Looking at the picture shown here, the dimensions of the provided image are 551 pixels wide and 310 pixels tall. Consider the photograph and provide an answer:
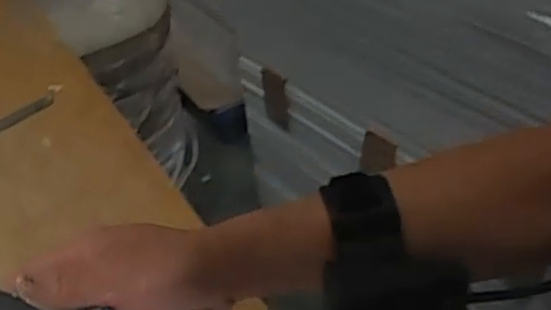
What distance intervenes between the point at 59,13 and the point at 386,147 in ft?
1.878

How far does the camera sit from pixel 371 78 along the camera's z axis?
104.8cm

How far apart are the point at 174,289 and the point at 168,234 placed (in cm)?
2.8

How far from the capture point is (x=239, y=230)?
374mm

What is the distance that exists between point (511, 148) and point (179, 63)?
1323 millimetres

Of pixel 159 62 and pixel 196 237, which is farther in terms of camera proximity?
pixel 159 62

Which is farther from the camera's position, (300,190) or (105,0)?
(300,190)

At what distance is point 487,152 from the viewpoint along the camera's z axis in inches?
15.18

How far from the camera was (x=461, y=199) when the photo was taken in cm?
37.8

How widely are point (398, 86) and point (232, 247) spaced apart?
0.708 meters

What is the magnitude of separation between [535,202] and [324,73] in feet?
2.430

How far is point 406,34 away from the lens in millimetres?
959

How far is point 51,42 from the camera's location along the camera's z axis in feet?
2.544

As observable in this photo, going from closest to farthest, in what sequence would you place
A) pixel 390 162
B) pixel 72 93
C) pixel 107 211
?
pixel 107 211 → pixel 72 93 → pixel 390 162

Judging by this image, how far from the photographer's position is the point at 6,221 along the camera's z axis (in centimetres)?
58.7

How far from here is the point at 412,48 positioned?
0.975 m

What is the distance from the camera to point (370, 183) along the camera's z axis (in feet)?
1.293

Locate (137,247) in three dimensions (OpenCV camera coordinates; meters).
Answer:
(-0.071, 0.047, 0.354)

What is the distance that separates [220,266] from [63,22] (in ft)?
2.881

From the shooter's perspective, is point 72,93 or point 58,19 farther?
point 58,19

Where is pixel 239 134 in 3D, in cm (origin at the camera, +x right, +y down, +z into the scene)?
(-9.7, -5.5, 184.4)

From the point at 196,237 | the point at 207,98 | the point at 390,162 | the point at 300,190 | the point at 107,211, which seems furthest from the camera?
the point at 207,98

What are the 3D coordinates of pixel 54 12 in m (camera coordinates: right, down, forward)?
(-0.366, -0.236, 1.121)
